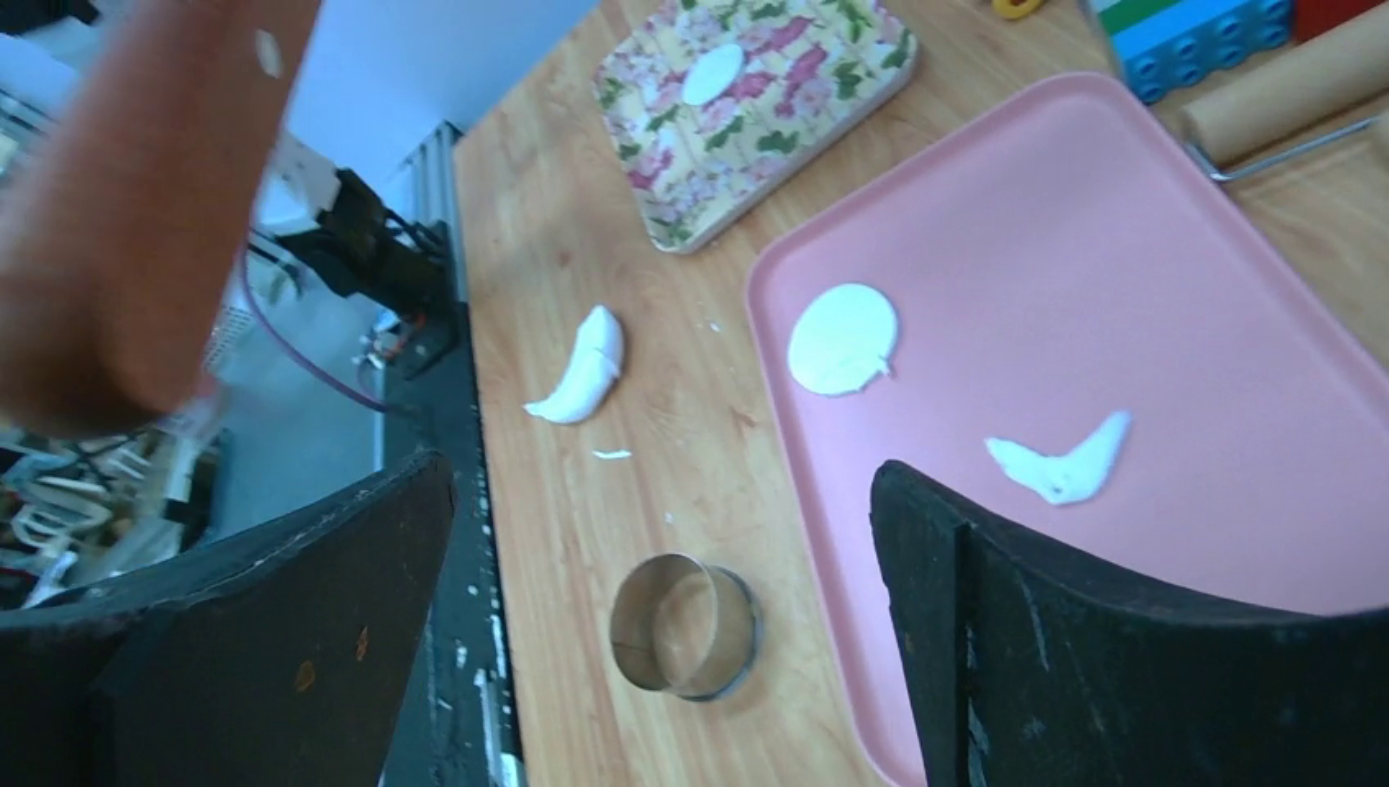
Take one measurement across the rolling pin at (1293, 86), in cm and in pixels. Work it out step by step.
Real span ≈ 3.0 cm
Edges: (1279, 57), (1311, 123)
Span in the image = sqrt((1311 - 1279)^2 + (123 - 57)^2) = 73 px
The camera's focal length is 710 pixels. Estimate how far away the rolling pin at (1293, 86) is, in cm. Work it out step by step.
Distance = focal length * real span / span in the image = 710 * 3.0 / 73 = 29.2 cm
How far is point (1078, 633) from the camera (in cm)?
6.5
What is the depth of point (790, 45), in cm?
52.6
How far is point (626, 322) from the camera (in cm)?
51.2
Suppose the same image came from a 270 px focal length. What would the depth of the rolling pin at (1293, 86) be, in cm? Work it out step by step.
Distance = focal length * real span / span in the image = 270 * 3.0 / 73 = 11.1 cm
